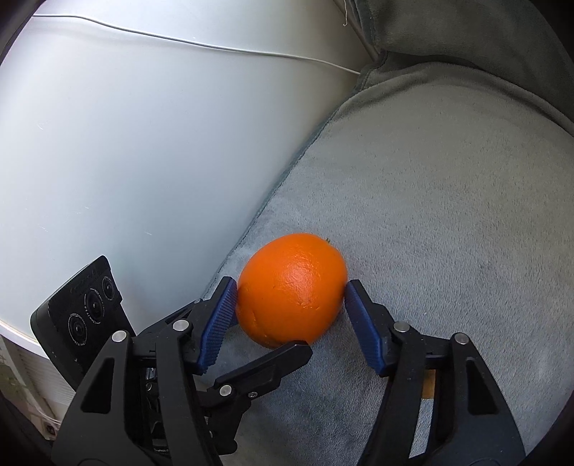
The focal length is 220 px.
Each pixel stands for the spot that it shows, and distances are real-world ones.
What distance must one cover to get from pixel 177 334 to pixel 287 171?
0.609ft

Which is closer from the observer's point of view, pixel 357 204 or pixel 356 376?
pixel 356 376

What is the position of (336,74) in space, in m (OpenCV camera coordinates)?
(0.052, -0.167, 0.196)

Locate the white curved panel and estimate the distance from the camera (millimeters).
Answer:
(143, 143), 142 millimeters

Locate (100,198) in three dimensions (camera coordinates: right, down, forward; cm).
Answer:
(-16.2, -2.4, 13.8)

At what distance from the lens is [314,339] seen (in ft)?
0.359

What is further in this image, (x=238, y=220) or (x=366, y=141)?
(x=238, y=220)

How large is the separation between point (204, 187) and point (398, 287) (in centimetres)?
17.8

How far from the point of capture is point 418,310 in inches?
4.03

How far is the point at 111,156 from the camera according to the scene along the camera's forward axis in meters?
0.130

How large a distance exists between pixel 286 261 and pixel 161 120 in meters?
0.149

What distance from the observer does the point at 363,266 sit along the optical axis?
0.135m

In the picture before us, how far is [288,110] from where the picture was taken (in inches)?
7.85

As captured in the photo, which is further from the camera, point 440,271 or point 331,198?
point 331,198

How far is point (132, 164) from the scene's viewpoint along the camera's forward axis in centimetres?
14.5

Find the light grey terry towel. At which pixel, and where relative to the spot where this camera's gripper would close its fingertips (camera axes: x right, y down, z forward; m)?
[448,214], offset (0.097, -0.044, -0.019)

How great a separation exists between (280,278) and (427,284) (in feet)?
0.274

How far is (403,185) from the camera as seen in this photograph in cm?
13.7

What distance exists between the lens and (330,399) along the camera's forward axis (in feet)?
0.346
